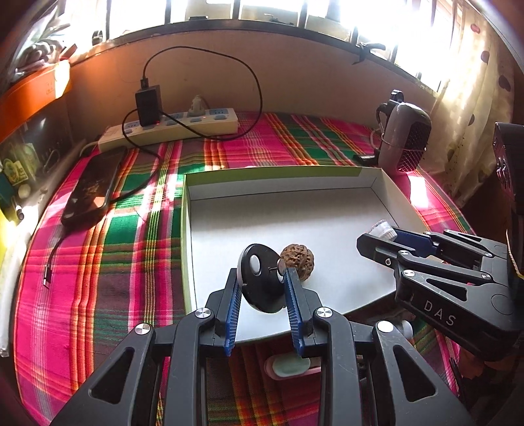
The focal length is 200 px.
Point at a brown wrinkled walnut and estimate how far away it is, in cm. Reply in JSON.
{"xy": [297, 256], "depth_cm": 14.4}
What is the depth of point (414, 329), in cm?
12.8
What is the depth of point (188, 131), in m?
0.287
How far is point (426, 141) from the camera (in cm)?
24.9
